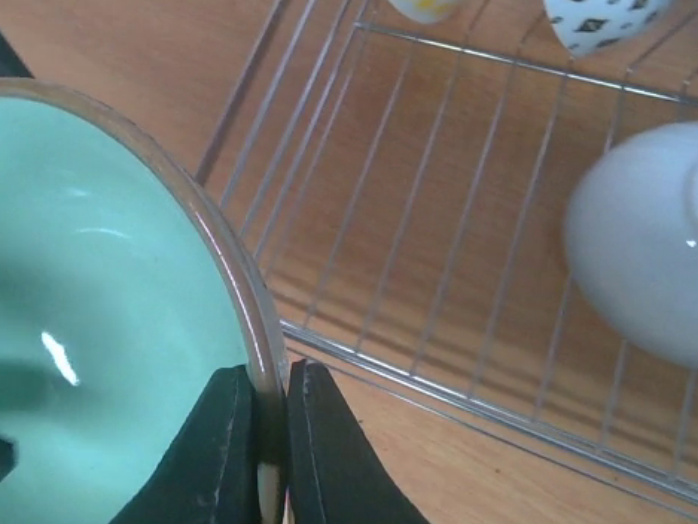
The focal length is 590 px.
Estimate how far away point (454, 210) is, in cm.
34.6
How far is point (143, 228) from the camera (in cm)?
13.1
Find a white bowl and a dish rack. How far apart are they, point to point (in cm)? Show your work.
White bowl: at (654, 229), depth ≈ 24.7 cm
Dish rack: at (393, 163), depth ≈ 36.4 cm
Difference across the image ≈ 9.3 cm
Depth difference = 36.4 − 24.7 = 11.7 cm
Distance = √(difference across the image² + depth difference²) = √(9.3² + 11.7²) = 14.9 cm
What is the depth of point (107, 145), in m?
0.115
